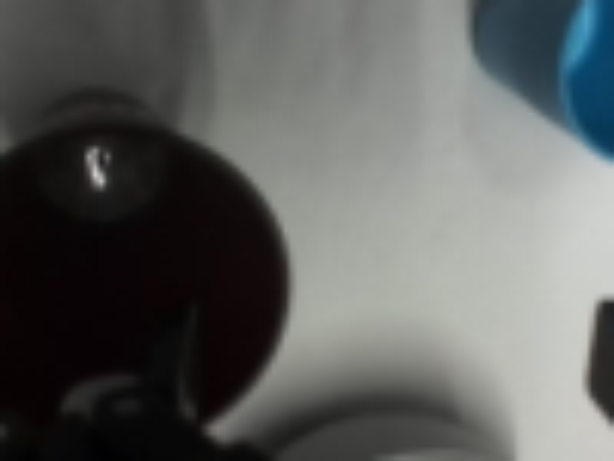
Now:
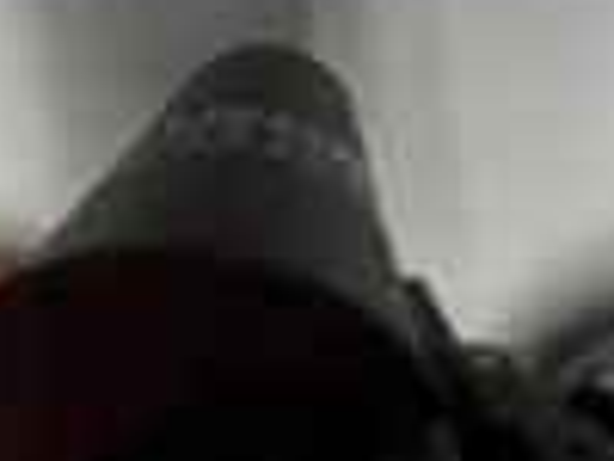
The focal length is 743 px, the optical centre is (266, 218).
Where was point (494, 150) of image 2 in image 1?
hidden
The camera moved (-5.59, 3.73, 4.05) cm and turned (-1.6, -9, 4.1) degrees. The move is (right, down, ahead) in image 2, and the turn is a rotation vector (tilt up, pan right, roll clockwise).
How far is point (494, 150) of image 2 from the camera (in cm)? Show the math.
Match in image 1: hidden, so can't triangulate
Estimated depth ≈ 29.4 cm
